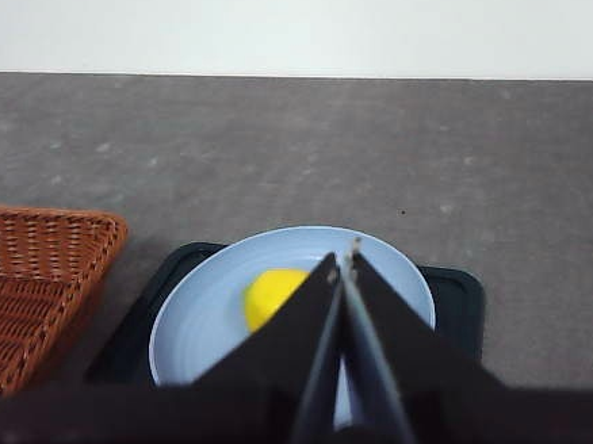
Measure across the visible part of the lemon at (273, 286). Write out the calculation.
Real size ≈ 4.4 cm
Edges: (245, 315), (291, 269)
Size in the image = √((291 - 245)² + (315 - 269)²) = 65 px
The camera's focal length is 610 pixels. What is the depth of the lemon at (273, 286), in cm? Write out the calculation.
Distance = focal length × real size / size in the image = 610 × 4.4 / 65 = 41.3 cm
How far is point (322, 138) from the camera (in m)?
0.703
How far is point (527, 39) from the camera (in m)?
0.766
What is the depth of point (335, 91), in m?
0.804
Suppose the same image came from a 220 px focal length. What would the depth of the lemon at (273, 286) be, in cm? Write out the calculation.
Distance = focal length × real size / size in the image = 220 × 4.4 / 65 = 14.9 cm
